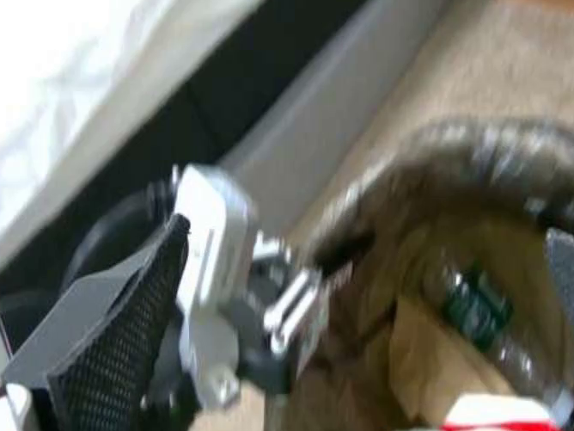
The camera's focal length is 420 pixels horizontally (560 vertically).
> Estimate how far from the lens pixel (514, 21) is.
A) 2713 mm
B) 4768 mm
C) 878 mm
D) 1544 mm
C
> Estimate how far from the lens pixel (250, 32) is.
A) 1448 mm
B) 6609 mm
C) 678 mm
D) 3094 mm
C
> Estimate how far from the lens pixel (262, 115) is.
A) 756 mm
B) 1072 mm
C) 2151 mm
D) 1518 mm
A
> Estimate how far from the lens pixel (407, 55) is.
A) 130 mm
B) 250 mm
C) 926 mm
D) 481 mm
C
> Estimate how far from the lens pixel (474, 80) is.
A) 3840 mm
B) 845 mm
C) 1802 mm
D) 397 mm
B
> Estimate how far from the lens pixel (34, 232) is.
A) 2768 mm
B) 1293 mm
C) 604 mm
C
